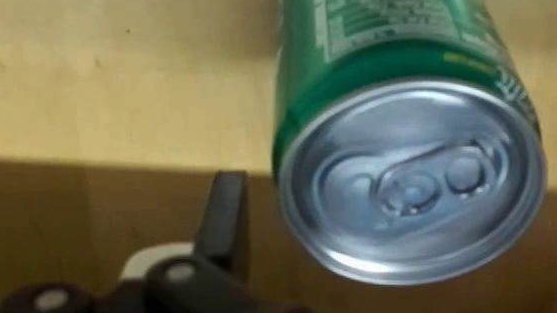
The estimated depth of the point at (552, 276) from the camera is 12 in.
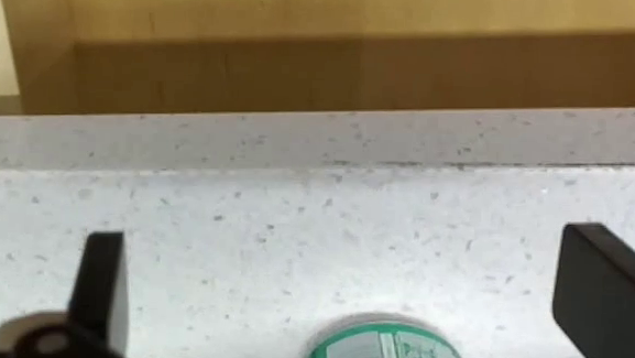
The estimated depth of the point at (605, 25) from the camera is 15 in.
